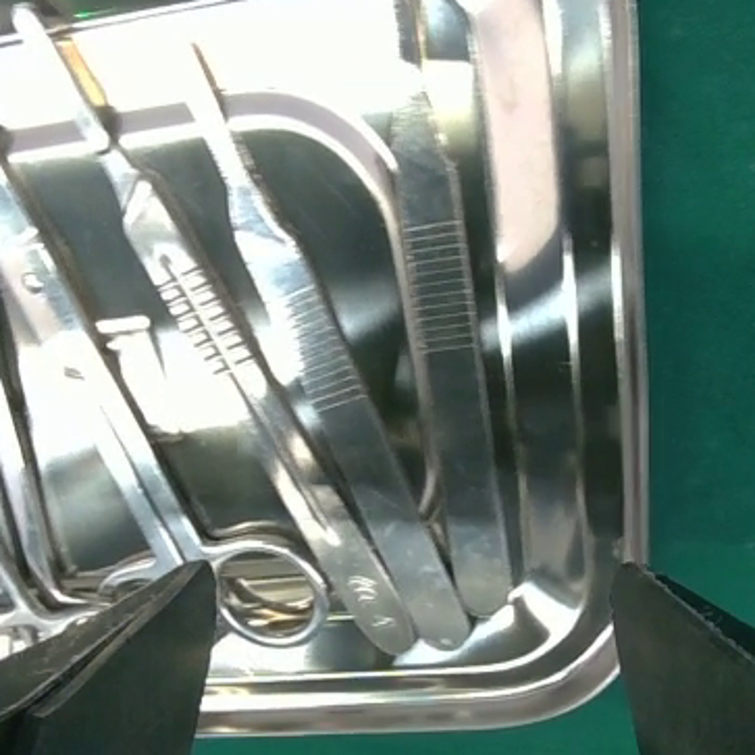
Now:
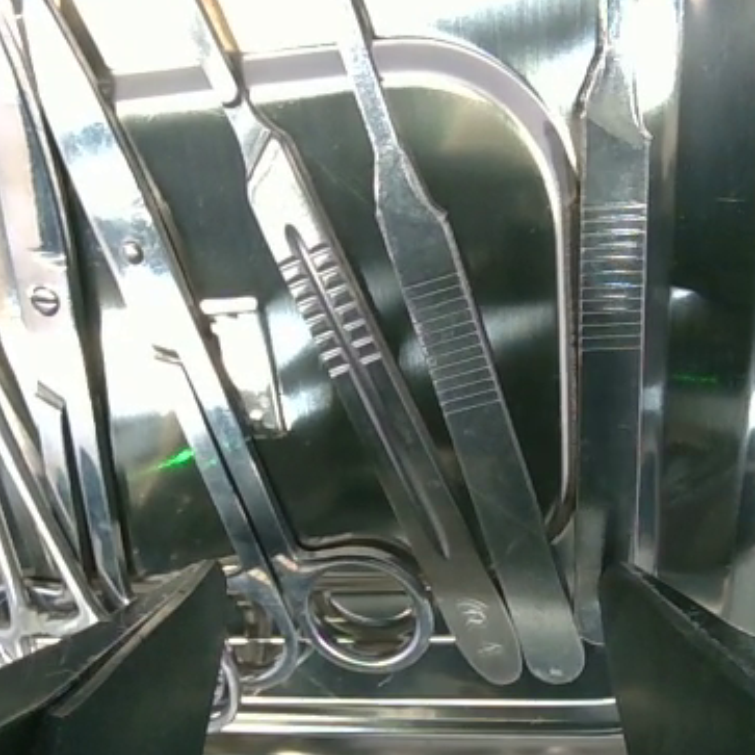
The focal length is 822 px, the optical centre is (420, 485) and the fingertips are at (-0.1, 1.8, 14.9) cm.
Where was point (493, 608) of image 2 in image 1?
[382, 585]
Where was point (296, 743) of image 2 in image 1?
[225, 720]
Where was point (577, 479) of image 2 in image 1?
[438, 466]
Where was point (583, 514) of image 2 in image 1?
[448, 497]
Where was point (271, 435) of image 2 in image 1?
[170, 438]
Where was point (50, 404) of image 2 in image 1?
out of view
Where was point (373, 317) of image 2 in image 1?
[245, 328]
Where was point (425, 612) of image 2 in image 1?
[321, 592]
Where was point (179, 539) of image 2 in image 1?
[100, 537]
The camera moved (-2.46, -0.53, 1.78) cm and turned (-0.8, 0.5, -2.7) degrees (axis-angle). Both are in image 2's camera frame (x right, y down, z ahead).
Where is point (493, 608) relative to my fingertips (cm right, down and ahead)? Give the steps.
Match in image 1: (382, 585)
Lens distortion: small
Without the rotation = (382, 585) rotated by (0.8, -0.5, 2.7) degrees = (370, 571)
Shift in x = 370 − 493 = -123 px
Pixels from centre = 370 − 420 = -50 px
Depth = (focal length × move right − pixels from centre × move ahead) / shift = (822 × (-2.46) − (-50) × 1.78) / (-123) = (-2022.12 − (-89)) / (-123) = -1933.12 / (-123) = 15.7 cm
Right of the camera = (x − centre x) × depth / focal length = (493 − 420) × 15.7 / 822 = 1.4 cm
Down from the camera = (y − centre y) × depth / focal length = (608 − 485) × 15.7 / 822 = 2.3 cm
Offset = (right, down, depth) − fingertips = (1.4, 2.3, 15.7) − (-0.1, 1.8, 14.9) = (1.5, 0.5, 0.8) cm
Between the fingers? yes
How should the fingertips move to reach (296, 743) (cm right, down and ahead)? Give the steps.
Match in image 1: (225, 720)
Lens distortion: small
Without the rotation = (225, 720) rotated by (0.8, -0.5, 2.7) degrees = (208, 699)
Shift in x = 208 − 296 = -88 px
Pixels from centre = 208 − 420 = -212 px
Depth = (focal length × move right − pixels from centre × move ahead) / shift = (822 × (-2.46) − (-212) × 1.78) / (-88) = (-2022.12 − (-377.36)) / (-88) = -1644.76 / (-88) = 18.7 cm
Right of the camera = (x − centre x) × depth / focal length = (296 − 420) × 18.7 / 822 = -2.8 cm
Down from the camera = (y − centre y) × depth / focal length = (743 − 485) × 18.7 / 822 = 5.9 cm
Offset = (right, down, depth) − fingertips = (-2.8, 5.9, 18.7) − (-0.1, 1.8, 14.9) = (-2.7, 4.1, 3.8) cm
Between the fingers? no
